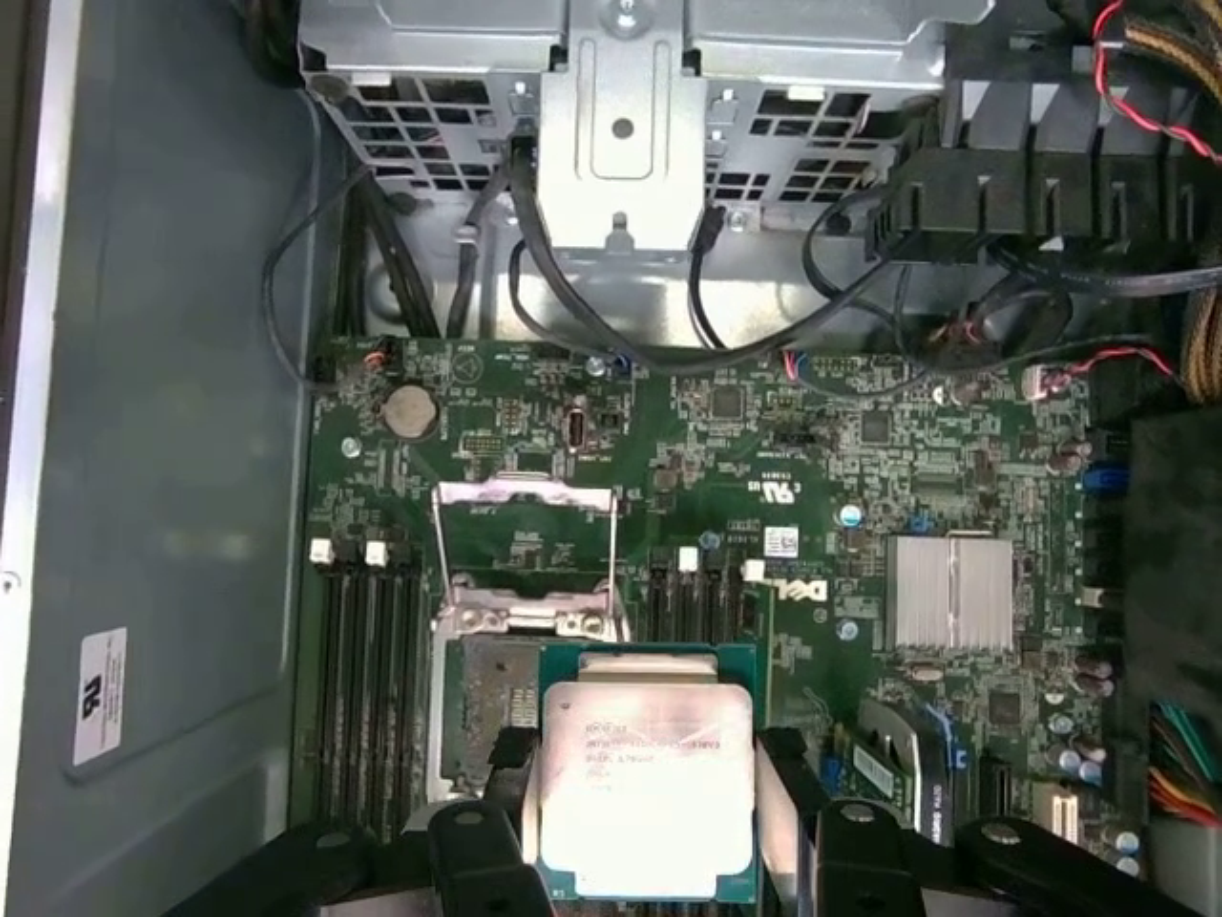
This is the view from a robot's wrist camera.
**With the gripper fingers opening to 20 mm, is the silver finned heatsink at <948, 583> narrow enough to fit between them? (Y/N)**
N.

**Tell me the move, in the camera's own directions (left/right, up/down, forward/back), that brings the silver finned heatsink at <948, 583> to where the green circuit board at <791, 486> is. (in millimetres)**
Left 56 mm, then up 36 mm, then forward 13 mm.

